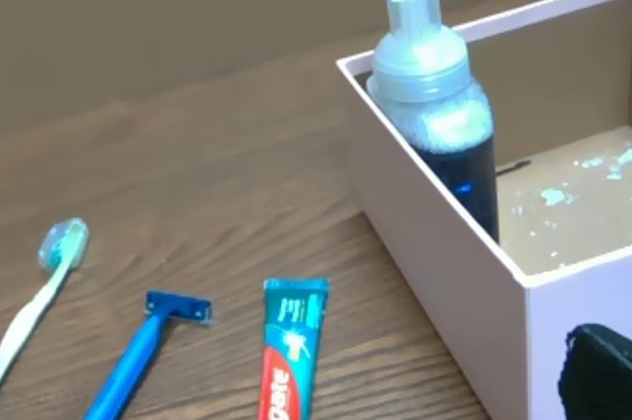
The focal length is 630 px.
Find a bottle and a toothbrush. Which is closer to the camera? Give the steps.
Bottle: at (424, 91), depth ≈ 27.1 cm
Toothbrush: at (60, 251), depth ≈ 41.0 cm
Compare the depths: 27.1 < 41.0
Closer: bottle
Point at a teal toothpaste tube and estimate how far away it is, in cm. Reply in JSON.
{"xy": [295, 297], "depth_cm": 33.2}
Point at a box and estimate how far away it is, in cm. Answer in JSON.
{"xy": [631, 66], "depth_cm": 38.4}
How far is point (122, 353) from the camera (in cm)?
33.6
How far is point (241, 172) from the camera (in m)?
0.464
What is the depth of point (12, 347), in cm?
35.1
